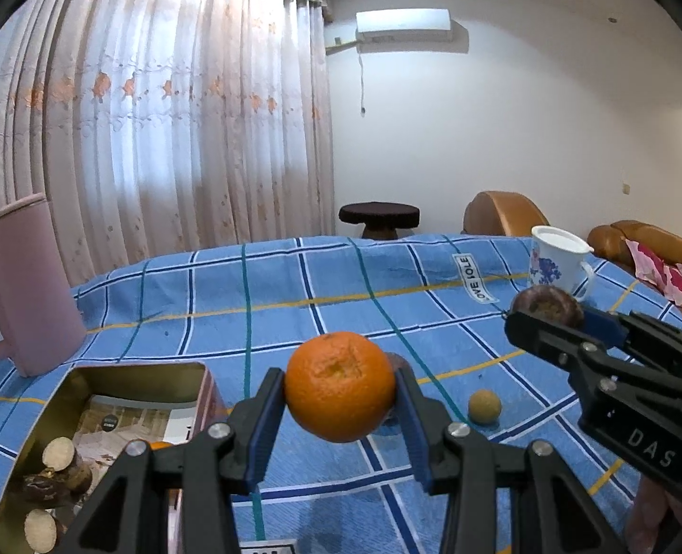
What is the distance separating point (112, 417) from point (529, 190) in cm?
279.3

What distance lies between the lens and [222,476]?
0.188 ft

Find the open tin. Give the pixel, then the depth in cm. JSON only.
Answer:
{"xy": [134, 371], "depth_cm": 17.9}

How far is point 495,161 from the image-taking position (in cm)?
208.8

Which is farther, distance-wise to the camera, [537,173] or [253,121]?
[537,173]

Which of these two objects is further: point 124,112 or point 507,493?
point 124,112

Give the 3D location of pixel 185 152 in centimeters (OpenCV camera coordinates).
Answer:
(-68.3, -56.7, 107.4)

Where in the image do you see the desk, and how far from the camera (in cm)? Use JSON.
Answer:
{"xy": [348, 281], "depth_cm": 37.6}

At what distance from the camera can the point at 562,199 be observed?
1.986 m

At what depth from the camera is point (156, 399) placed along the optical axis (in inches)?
7.54

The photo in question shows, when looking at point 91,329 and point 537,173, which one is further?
point 537,173

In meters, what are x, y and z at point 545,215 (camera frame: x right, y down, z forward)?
(1.818, -0.593, 2.090)

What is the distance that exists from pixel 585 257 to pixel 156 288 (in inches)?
23.62

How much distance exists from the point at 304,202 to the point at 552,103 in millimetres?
2391

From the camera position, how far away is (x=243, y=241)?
1.516m

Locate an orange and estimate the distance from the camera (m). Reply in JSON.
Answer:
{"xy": [339, 385], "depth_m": 0.098}

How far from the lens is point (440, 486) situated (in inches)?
2.32

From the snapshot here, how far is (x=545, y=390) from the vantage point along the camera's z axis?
0.195 metres

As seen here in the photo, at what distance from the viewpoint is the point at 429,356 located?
10.20 inches

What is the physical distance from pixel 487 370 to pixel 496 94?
261.2 cm
